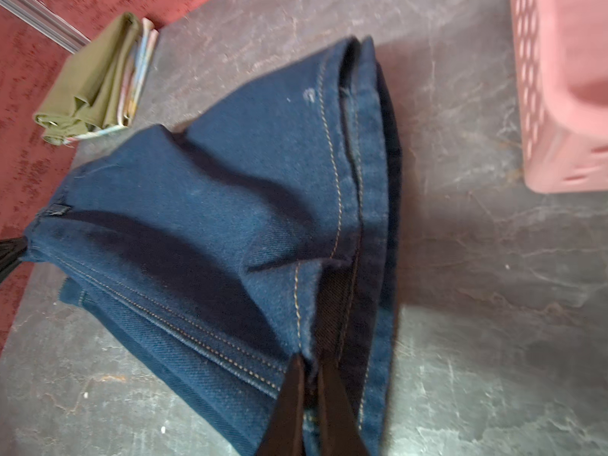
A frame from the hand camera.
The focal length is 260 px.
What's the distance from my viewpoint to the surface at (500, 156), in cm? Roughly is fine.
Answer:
Roughly 16 cm from the viewpoint.
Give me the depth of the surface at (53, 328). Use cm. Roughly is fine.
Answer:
Looks like 40 cm.
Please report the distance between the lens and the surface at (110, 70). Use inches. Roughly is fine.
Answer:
It's 17 in away.
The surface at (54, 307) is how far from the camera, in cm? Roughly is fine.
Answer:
Approximately 42 cm.
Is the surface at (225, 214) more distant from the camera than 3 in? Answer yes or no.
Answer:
Yes.
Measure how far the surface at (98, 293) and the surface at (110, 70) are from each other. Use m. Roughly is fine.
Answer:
Roughly 0.41 m.
